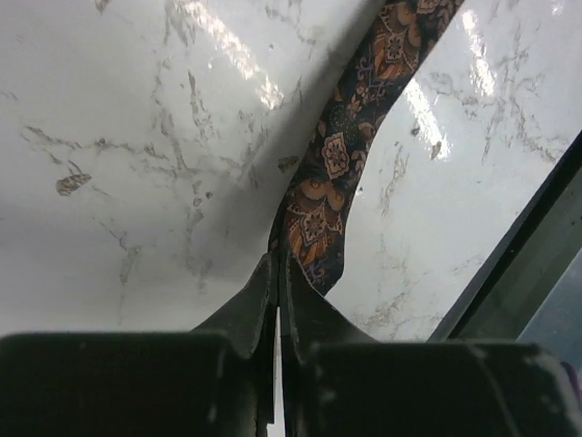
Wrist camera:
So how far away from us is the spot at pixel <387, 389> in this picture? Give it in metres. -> About 0.032 metres from the camera.
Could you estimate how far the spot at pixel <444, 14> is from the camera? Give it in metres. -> I'd say 0.182 metres.
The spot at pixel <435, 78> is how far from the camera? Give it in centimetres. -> Its depth is about 21.3 centimetres.
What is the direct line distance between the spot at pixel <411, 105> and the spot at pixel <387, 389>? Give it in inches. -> Just about 7.8 inches.
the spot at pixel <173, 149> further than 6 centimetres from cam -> yes
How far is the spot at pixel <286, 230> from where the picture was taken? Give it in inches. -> It's roughly 6.6 inches from the lens.
